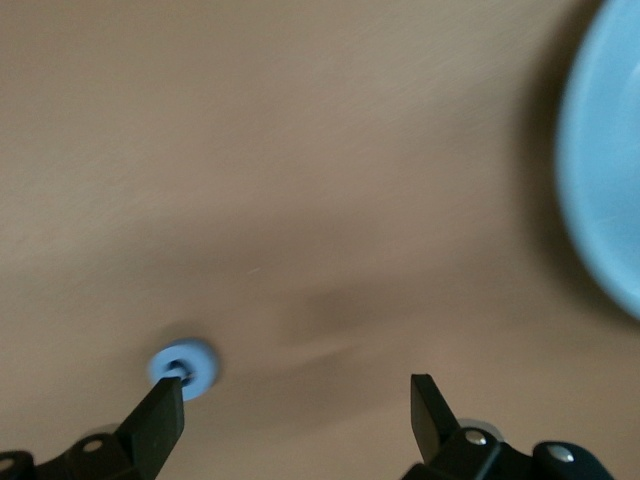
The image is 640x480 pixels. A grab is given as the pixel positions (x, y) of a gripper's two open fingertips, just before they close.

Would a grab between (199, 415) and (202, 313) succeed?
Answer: Yes

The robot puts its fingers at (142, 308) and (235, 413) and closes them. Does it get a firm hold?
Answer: Yes

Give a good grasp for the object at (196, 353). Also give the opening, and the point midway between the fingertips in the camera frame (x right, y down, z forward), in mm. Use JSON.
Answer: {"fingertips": [[138, 346], [233, 378]], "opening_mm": 53, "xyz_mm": [-72, 64, 206]}

